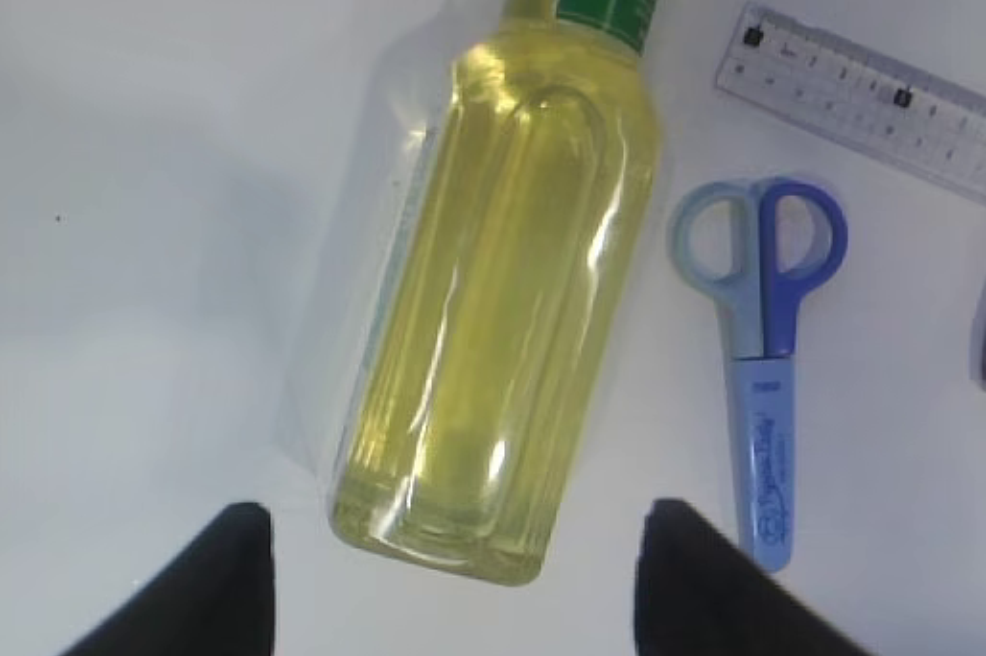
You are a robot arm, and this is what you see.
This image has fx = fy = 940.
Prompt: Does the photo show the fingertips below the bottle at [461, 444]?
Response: Yes.

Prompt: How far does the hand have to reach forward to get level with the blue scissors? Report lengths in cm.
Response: About 18 centimeters, forward only.

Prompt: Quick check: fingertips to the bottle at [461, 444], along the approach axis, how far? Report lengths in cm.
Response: Close to 11 centimeters.

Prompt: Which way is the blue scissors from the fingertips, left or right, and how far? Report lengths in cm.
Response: About 10 centimeters to the right.

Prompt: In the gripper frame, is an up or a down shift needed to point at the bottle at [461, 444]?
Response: You'd move down.

